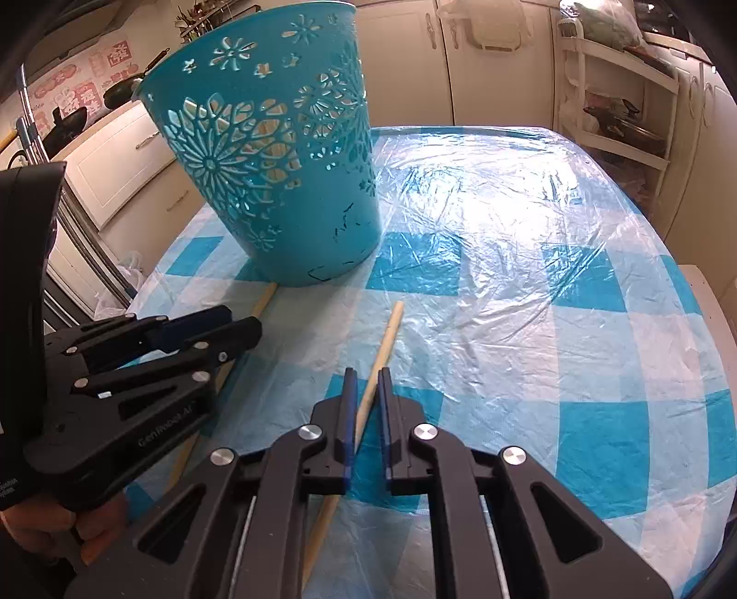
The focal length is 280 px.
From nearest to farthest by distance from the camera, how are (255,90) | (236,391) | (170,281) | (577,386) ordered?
(255,90)
(577,386)
(236,391)
(170,281)

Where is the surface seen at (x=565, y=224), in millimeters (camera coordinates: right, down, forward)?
(149, -64, 170)

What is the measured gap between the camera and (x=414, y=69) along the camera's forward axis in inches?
27.40

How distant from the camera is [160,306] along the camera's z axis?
0.209 meters

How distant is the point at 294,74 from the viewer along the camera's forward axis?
0.275 feet

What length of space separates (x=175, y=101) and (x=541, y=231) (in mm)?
231

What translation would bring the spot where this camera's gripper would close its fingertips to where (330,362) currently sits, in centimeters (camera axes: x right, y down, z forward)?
(-2.0, -0.9, 1.4)

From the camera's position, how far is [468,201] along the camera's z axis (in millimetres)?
207

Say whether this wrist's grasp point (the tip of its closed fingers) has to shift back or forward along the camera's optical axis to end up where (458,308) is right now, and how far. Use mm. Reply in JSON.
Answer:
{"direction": "forward", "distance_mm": 19}

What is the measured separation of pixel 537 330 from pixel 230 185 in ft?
0.562

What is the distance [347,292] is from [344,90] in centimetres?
11.6

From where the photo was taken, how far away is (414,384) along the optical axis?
12.7 cm

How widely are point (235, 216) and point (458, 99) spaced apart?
978 mm

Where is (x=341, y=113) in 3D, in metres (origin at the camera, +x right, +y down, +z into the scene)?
(-0.013, -0.094, 0.113)

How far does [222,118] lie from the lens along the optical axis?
0.286 ft

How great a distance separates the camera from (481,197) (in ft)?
0.679

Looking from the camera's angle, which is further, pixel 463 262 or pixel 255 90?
pixel 463 262

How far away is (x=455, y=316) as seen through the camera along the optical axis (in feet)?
0.477

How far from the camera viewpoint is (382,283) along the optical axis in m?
0.171

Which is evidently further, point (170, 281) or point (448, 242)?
point (170, 281)

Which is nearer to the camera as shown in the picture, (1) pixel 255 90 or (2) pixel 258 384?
(1) pixel 255 90

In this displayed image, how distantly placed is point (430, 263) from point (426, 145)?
0.657ft

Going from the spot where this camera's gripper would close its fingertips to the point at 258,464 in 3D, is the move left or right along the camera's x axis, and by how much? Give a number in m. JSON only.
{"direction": "left", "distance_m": 0.034}

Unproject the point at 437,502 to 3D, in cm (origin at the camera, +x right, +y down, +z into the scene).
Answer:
(1.6, 4.6, 5.4)

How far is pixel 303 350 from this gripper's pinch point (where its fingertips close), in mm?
45

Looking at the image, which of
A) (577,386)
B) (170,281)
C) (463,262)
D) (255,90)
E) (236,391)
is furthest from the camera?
(170,281)

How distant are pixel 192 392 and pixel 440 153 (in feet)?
1.007
